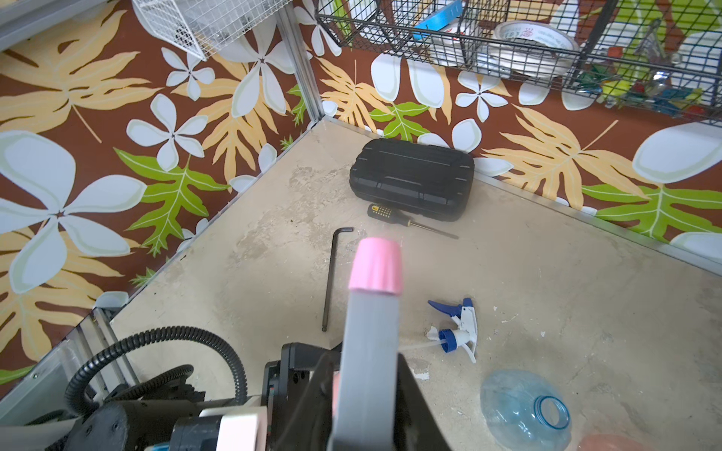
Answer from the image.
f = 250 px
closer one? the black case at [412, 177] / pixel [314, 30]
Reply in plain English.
It looks like the black case at [412, 177] is nearer.
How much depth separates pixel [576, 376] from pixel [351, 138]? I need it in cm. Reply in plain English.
About 35.3 centimetres further away.
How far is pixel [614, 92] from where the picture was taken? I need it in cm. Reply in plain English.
The depth is 24.4 centimetres.
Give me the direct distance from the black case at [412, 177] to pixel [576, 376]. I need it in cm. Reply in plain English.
Looks like 38.6 centimetres.
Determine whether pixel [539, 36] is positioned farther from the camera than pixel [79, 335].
No
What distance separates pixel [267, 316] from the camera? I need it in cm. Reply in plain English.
Maybe 48.8 centimetres.
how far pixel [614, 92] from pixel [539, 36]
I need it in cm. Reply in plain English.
They're about 11.7 centimetres apart.
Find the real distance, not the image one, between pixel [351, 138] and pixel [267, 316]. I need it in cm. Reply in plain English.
Roughly 48.1 centimetres.
